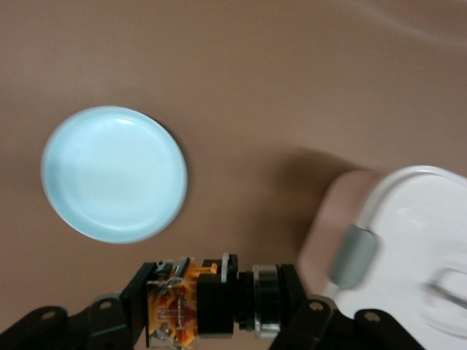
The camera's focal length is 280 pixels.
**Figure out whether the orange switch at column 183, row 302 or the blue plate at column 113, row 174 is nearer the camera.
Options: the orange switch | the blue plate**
the orange switch

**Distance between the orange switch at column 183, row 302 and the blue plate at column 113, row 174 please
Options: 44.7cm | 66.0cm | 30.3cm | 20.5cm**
30.3cm

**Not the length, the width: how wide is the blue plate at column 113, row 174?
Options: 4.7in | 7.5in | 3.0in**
7.5in

